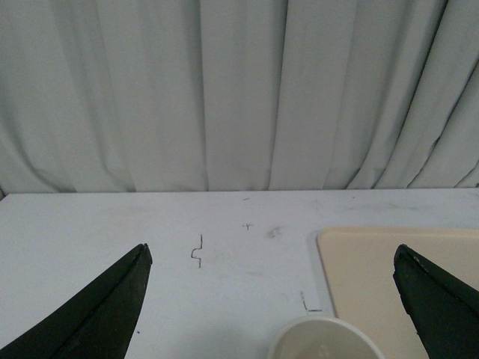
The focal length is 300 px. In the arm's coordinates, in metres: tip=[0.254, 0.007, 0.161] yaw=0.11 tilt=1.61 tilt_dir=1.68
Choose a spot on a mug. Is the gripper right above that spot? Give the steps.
Mug: pixel (327, 340)
Going straight down, the gripper lands: below the picture
Error right in the picture ≈ 0.077 m
Error up in the picture ≈ 0.093 m
Picture right, in the arm's axes = (cos(yaw), sin(yaw)) = (cos(0.11), sin(0.11)) = (0.994, 0.110)
Picture up, in the arm's axes = (-sin(yaw), cos(yaw)) = (-0.110, 0.994)
Move = error right * picture right + error up * picture up = 0.077 * (0.994, 0.110) + 0.093 * (-0.110, 0.994) = (0.066, 0.101) m
Target = tip + move = (0.254, 0.007) + (0.066, 0.101) = (0.320, 0.108) m
Distance to move = sqrt(0.066^2 + 0.101^2) = 0.121 m
Lined up (within 0.02 m)? 0.121 >= 0.02, so no
